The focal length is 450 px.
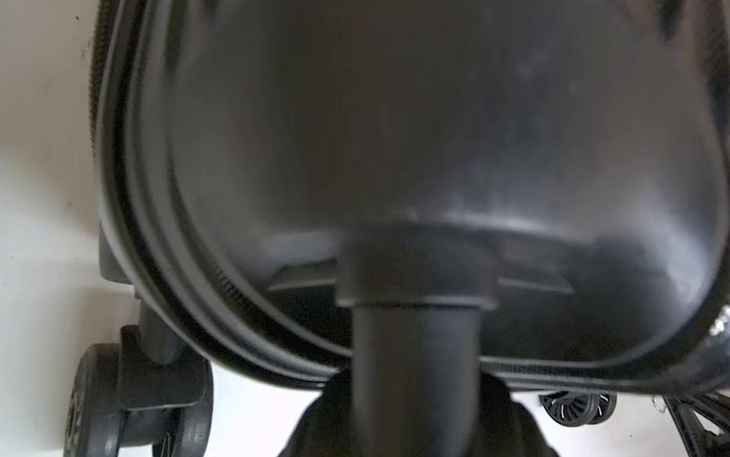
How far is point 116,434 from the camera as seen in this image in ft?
0.547

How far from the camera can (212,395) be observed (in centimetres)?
18.1

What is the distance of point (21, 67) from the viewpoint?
0.671 feet

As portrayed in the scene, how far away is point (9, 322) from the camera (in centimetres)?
19.5

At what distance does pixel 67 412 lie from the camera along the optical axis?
0.203m

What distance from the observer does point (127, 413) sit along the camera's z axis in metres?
0.169

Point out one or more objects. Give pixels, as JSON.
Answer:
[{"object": "zipper track", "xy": [98, 75]}]
